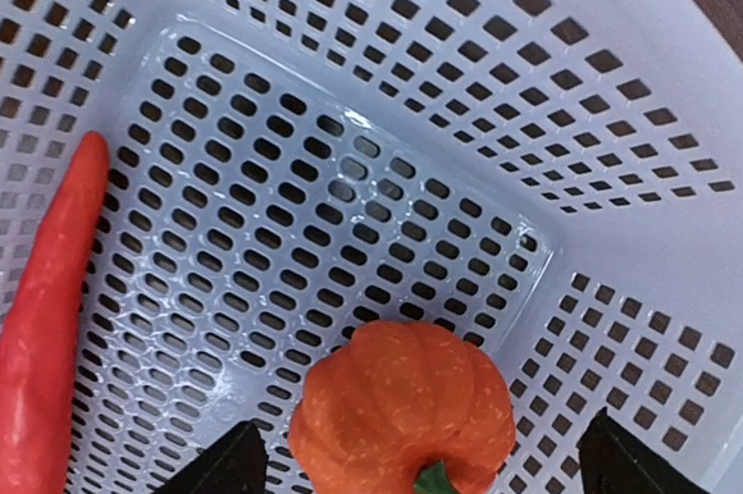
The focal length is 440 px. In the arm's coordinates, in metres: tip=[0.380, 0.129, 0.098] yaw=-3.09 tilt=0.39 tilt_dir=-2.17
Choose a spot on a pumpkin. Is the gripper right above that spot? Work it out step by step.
Pumpkin: pixel (402, 416)
Where the gripper would land: (399, 395)
Error right in the picture ≈ 0.001 m
Error up in the picture ≈ -0.006 m
Picture right, in the arm's axes = (cos(yaw), sin(yaw)) = (cos(-3.09), sin(-3.09)) = (-0.999, -0.052)
Picture up, in the arm's axes = (-sin(yaw), cos(yaw)) = (0.052, -0.999)
Move = error right * picture right + error up * picture up = 0.001 * (-0.999, -0.052) + (-0.006) * (0.052, -0.999) = (-0.001, 0.006) m
Target = tip + move = (0.380, 0.129) + (-0.001, 0.006) = (0.379, 0.135) m
Length of the move = sqrt((-0.001)^2 + 0.006^2) = 0.006 m
Lined up (within 0.02 m)? 0.006 < 0.02, so yes
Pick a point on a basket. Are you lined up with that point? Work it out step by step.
Basket: pixel (470, 123)
Where the gripper would land: (399, 395)
Error right in the picture ≈ 0.031 m
Error up in the picture ≈ 0.079 m
Picture right, in the arm's axes = (cos(yaw), sin(yaw)) = (cos(-3.09), sin(-3.09)) = (-0.999, -0.052)
Picture up, in the arm's axes = (-sin(yaw), cos(yaw)) = (0.052, -0.999)
Move = error right * picture right + error up * picture up = 0.031 * (-0.999, -0.052) + 0.079 * (0.052, -0.999) = (-0.027, -0.081) m
Target = tip + move = (0.380, 0.129) + (-0.027, -0.081) = (0.353, 0.048) m
Length of the move = sqrt((-0.027)^2 + (-0.081)^2) = 0.085 m
Lined up (within 0.02 m)? 0.085 >= 0.02, so no
